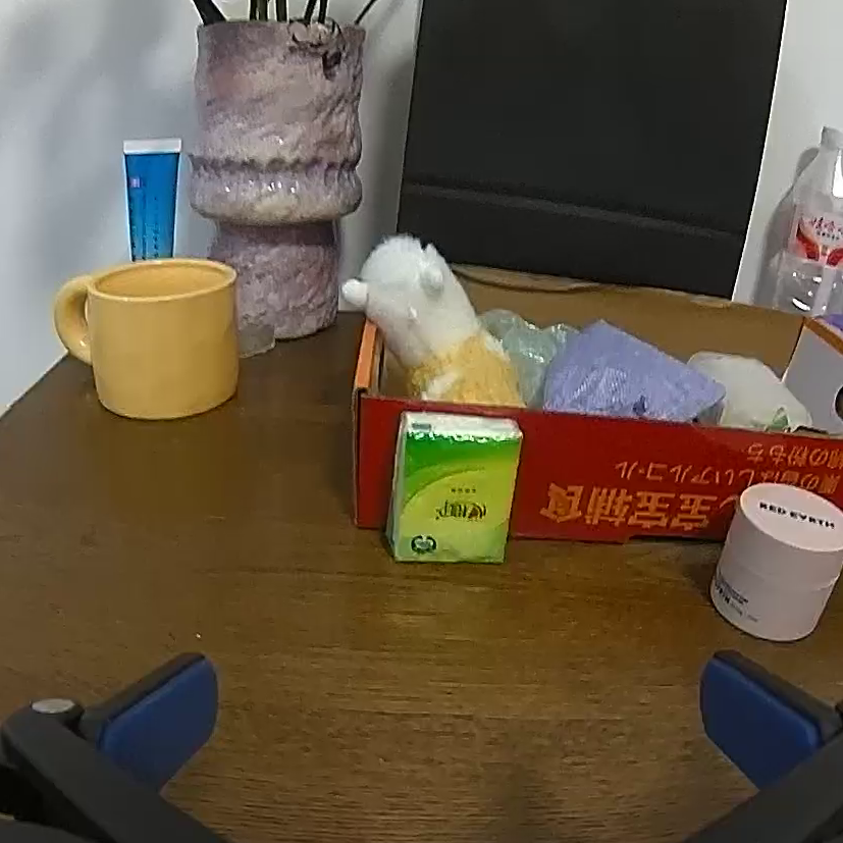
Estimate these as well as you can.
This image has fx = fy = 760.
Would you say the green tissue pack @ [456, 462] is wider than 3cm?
Yes.
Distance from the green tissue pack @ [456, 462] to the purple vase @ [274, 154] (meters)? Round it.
About 0.30m apart.
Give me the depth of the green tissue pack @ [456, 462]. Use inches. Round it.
About 12in.
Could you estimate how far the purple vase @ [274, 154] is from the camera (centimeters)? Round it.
Roughly 48cm.
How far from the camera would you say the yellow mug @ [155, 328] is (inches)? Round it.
Close to 16in.
